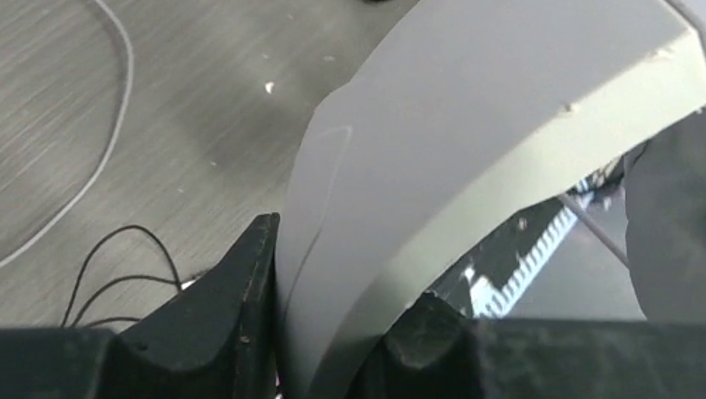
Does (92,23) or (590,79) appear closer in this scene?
(590,79)

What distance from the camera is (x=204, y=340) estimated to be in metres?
0.07

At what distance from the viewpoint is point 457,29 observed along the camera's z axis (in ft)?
0.26

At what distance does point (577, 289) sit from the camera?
0.68m

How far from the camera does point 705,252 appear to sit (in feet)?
0.55

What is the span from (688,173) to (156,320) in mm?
151

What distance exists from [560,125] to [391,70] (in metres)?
0.03

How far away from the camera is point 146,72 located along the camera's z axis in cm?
47.3

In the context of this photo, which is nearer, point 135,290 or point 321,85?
point 135,290

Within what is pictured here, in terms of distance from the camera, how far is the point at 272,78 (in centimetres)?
52.3

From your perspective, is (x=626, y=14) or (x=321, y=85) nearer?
(x=626, y=14)

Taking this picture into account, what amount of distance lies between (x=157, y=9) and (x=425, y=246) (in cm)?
46.5

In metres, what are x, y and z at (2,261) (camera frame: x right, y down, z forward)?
(-0.249, 0.044, 0.423)

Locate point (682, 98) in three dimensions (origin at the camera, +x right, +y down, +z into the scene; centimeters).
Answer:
(3.4, -1.1, 6.4)

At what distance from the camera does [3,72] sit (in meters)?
0.42

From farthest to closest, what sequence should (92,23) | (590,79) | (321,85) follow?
(321,85), (92,23), (590,79)

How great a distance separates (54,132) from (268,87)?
176 mm

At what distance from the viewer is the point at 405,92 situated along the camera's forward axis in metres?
0.08

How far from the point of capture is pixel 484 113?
71mm

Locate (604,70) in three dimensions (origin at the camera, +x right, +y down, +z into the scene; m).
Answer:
(0.026, -0.014, 0.064)

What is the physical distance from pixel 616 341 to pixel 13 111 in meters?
0.48

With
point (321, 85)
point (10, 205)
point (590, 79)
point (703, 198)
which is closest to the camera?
point (590, 79)

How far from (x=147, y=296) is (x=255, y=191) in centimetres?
11.9
